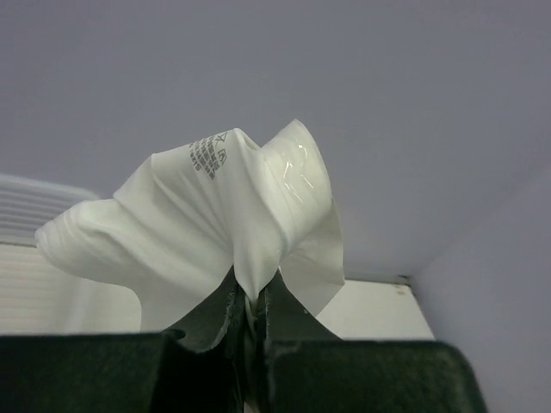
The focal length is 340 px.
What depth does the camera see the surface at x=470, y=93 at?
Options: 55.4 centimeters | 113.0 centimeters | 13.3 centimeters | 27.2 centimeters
55.4 centimeters
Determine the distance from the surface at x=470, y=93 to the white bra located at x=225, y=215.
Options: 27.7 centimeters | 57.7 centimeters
57.7 centimeters
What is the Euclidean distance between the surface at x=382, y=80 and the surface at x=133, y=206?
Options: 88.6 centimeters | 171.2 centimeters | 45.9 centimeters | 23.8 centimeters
45.9 centimeters
